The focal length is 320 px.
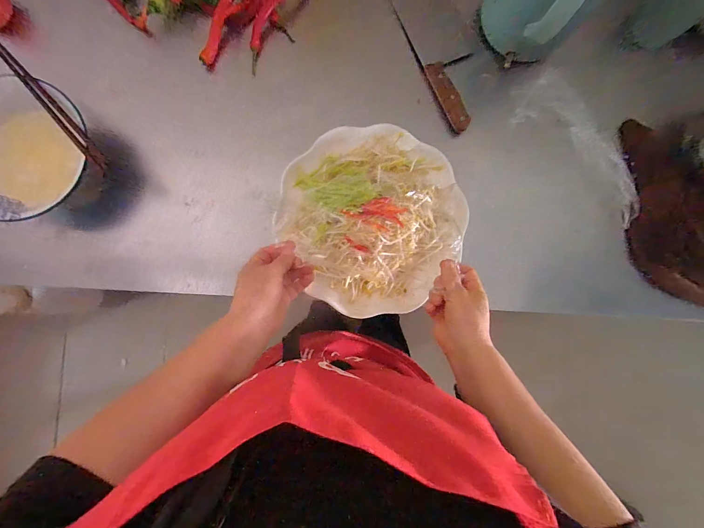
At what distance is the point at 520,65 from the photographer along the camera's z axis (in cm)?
50.9

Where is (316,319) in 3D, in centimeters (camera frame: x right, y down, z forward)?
(-12.2, 19.3, 111.1)

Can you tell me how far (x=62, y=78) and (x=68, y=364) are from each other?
3.381 ft

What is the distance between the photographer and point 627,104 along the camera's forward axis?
0.516 metres

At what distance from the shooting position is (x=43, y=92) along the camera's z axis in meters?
0.411

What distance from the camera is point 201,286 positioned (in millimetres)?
499

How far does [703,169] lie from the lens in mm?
502

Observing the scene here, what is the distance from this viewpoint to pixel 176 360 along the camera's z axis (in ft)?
0.973

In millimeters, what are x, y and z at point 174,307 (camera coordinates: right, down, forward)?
(-586, 144, 1059)

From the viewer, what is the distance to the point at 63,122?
41.3 centimetres

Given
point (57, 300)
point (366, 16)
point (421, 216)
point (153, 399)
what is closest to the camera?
point (153, 399)

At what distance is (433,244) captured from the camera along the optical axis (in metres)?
0.491

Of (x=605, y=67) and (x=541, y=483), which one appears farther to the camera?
(x=605, y=67)

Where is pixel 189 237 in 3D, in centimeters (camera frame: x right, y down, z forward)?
(-25.1, -4.1, 49.4)

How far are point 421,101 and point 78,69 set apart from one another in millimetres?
543

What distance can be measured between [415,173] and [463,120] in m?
0.120

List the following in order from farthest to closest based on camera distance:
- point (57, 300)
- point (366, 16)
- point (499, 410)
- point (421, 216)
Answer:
point (57, 300)
point (366, 16)
point (421, 216)
point (499, 410)

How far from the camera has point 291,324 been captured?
1.138m

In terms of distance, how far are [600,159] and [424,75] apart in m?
0.315

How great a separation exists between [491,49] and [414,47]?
0.123m

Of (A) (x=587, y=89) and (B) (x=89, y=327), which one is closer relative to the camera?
(A) (x=587, y=89)

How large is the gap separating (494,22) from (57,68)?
0.680 metres

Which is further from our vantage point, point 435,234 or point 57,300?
point 57,300
